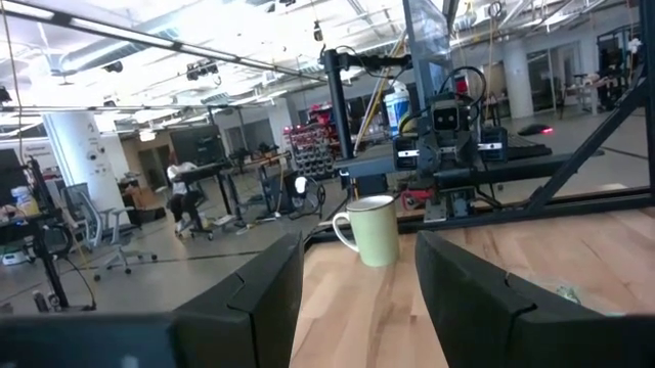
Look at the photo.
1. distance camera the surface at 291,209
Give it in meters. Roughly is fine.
3.79 m
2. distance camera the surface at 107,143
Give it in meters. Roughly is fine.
4.28 m
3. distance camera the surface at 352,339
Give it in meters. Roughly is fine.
0.37 m
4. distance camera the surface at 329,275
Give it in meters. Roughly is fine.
0.52 m
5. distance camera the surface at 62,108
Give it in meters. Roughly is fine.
3.93 m
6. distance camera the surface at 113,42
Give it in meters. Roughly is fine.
3.74 m
